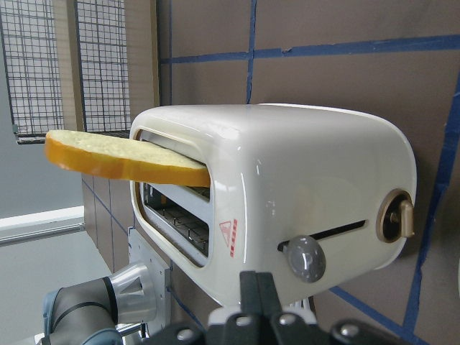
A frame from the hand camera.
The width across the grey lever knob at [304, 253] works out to 0.019 m.
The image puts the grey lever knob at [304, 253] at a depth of 0.169 m.
